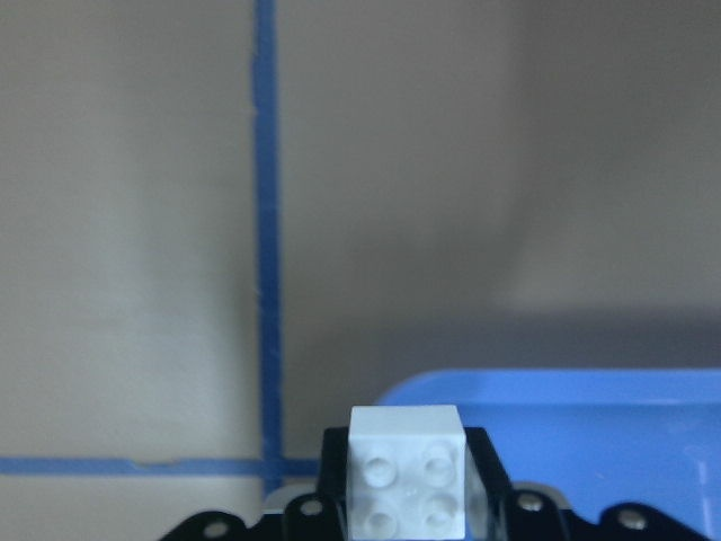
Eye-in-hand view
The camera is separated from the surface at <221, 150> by 216mm.
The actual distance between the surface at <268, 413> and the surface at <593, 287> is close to 153mm.
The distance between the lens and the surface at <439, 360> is 231mm.
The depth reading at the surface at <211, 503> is 245mm.
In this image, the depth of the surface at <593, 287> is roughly 224mm.
